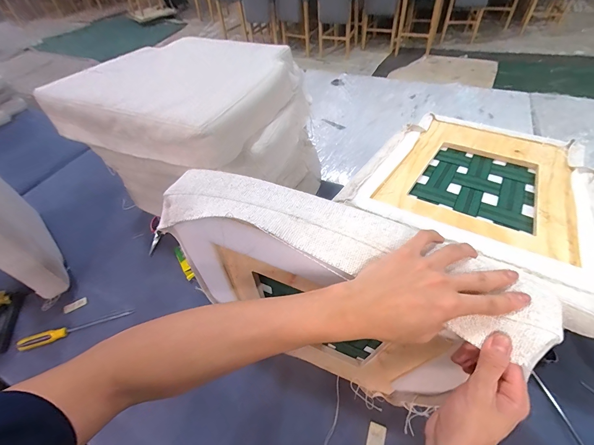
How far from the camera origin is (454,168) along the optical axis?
2.350ft

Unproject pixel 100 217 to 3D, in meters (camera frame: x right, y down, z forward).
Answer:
(-0.790, -0.021, 1.211)

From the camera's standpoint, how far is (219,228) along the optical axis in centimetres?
39.2

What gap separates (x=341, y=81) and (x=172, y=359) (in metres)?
2.125

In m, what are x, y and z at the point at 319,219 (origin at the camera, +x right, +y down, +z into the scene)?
(0.028, -0.003, 0.370)

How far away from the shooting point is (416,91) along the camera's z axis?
1892 millimetres

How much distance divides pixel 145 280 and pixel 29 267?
28.2cm

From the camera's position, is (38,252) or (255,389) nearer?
(255,389)

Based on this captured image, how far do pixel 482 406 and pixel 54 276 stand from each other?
102.4 cm

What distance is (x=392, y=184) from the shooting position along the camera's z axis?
0.667m

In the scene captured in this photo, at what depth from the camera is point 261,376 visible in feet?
2.385

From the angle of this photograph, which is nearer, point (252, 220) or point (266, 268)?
point (252, 220)

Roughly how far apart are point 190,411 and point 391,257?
0.648 metres

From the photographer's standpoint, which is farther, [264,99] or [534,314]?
[264,99]

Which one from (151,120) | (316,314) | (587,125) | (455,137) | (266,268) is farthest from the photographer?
(587,125)

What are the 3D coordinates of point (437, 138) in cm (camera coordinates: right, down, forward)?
(36.2, -21.8, 77.7)

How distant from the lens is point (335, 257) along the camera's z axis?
0.348 metres

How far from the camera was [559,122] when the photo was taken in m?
1.573

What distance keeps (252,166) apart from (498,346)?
520 millimetres

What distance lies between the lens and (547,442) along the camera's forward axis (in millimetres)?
605

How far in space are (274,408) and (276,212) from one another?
1.727 feet

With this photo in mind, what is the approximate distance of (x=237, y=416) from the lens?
0.678 metres

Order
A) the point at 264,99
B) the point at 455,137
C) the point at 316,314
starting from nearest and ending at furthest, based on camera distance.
the point at 316,314, the point at 264,99, the point at 455,137
